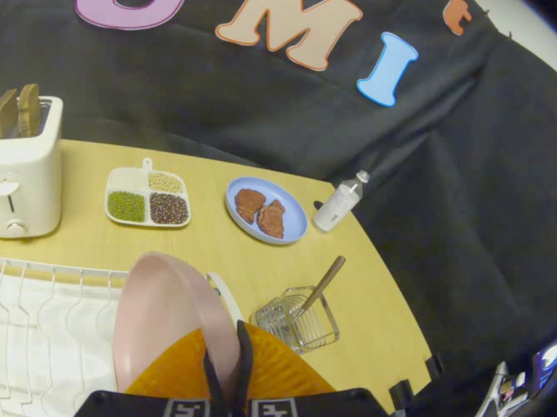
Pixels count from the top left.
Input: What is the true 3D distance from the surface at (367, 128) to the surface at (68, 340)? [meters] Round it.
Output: 1.12 meters
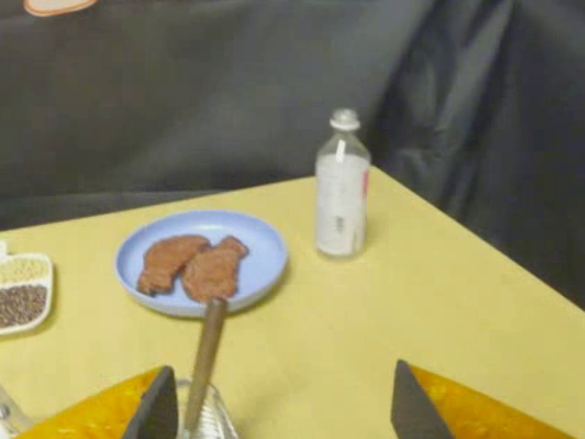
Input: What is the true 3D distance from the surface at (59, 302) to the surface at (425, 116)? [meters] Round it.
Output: 0.86 meters
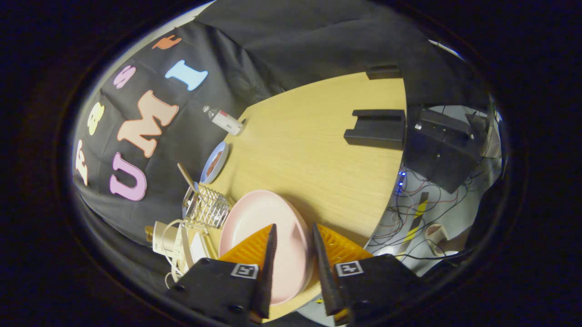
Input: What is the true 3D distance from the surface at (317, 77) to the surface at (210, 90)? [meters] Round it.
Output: 0.71 meters
